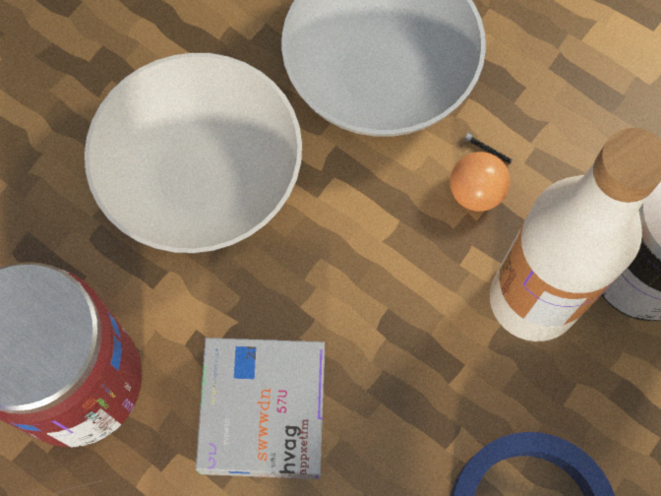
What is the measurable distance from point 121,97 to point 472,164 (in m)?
0.243

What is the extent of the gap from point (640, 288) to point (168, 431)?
12.23 inches

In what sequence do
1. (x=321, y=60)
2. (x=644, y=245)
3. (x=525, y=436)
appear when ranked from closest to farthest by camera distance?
(x=644, y=245) < (x=525, y=436) < (x=321, y=60)

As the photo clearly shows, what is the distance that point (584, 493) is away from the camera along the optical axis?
24.85 inches

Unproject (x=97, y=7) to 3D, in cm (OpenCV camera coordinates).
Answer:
(-17.5, -18.1, 74.7)

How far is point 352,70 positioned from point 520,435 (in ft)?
0.932

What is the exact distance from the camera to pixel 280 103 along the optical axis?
2.225 ft

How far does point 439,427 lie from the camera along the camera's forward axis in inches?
25.52

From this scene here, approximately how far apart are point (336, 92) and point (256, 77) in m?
0.067

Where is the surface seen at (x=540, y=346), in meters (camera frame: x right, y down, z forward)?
(0.138, 0.065, 0.666)

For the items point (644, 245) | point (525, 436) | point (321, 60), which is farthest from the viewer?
point (321, 60)

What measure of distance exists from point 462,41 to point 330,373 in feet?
0.824

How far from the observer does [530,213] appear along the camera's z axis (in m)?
0.549

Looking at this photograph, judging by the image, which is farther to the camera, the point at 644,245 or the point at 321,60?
the point at 321,60

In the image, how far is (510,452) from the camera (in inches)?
24.41

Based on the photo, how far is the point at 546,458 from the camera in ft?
2.084

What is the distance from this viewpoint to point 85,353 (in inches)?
20.94

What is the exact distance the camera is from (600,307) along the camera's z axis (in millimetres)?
675

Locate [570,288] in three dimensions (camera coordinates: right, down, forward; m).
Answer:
(0.131, 0.022, 0.552)

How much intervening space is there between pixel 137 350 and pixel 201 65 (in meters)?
0.201

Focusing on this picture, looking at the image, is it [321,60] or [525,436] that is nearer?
[525,436]

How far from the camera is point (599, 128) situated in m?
0.717
